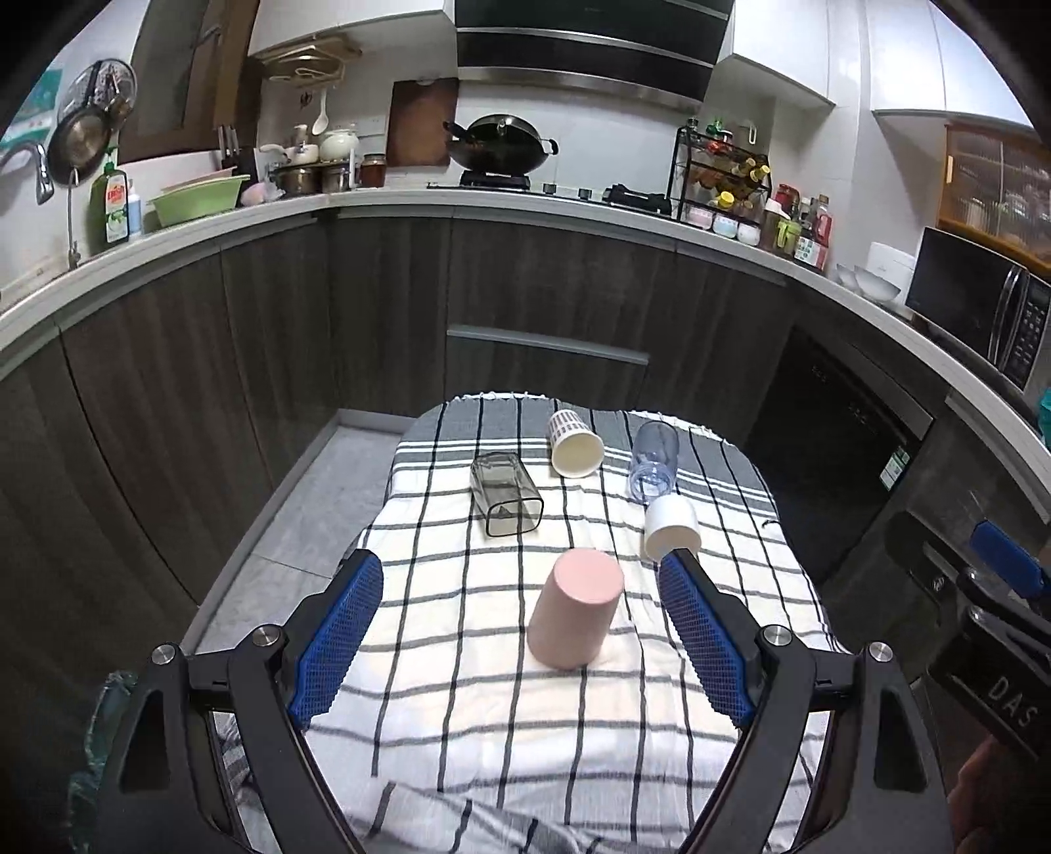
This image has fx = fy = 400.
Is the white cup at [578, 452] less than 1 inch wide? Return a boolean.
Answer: False
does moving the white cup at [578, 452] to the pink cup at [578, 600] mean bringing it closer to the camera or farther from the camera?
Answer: closer
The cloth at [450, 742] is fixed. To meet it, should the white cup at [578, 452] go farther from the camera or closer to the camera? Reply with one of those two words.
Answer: closer
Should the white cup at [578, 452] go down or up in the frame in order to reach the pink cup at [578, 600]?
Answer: down
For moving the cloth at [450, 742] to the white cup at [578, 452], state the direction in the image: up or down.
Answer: up
